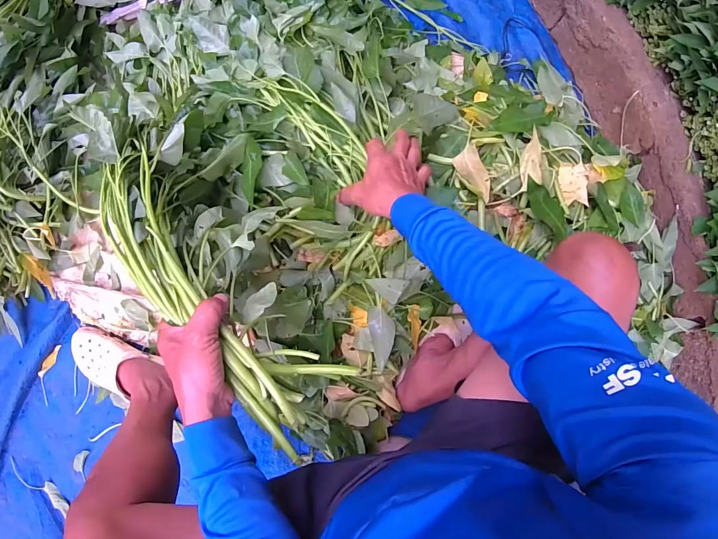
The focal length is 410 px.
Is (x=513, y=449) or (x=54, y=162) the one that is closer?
(x=513, y=449)

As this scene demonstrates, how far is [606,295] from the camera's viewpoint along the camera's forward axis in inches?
15.24

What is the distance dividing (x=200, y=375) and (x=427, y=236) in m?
0.294

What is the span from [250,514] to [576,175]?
0.763 meters

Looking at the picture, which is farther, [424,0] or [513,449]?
[424,0]

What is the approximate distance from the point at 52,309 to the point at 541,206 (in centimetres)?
99.3

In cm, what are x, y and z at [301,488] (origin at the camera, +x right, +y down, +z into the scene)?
(-7.2, 27.5, 45.9)

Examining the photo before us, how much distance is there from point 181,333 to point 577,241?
1.484 feet

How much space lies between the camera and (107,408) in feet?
2.287

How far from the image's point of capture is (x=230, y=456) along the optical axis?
36.3cm

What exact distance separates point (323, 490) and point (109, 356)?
47.1 centimetres

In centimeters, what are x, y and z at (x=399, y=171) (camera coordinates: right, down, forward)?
(5.8, -13.9, 56.7)

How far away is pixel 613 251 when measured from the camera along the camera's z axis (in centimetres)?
39.1

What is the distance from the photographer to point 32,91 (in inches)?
22.76

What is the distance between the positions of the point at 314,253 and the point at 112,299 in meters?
0.405

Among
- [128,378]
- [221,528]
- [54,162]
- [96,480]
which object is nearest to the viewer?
[221,528]

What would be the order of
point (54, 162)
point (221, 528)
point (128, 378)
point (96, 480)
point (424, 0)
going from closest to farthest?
1. point (221, 528)
2. point (96, 480)
3. point (128, 378)
4. point (54, 162)
5. point (424, 0)

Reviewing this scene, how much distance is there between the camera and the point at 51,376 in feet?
2.210

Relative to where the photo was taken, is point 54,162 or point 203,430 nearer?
point 203,430

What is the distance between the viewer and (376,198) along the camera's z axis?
549mm

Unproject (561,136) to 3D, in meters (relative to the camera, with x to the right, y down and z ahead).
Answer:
(0.418, -0.271, 0.734)

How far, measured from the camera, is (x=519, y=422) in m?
0.434

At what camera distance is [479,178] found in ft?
2.160
